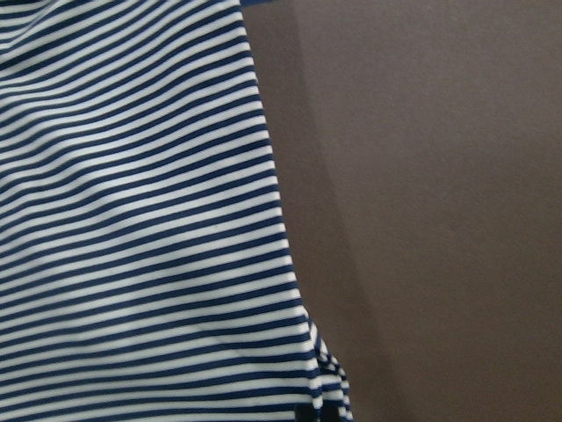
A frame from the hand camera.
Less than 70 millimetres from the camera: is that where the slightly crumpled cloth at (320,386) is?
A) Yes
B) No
B
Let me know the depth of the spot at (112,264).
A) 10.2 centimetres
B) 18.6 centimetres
B
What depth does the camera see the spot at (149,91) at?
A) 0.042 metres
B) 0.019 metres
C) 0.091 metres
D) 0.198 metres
D
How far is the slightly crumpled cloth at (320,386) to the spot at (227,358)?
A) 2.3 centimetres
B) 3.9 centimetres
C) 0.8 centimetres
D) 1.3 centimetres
B
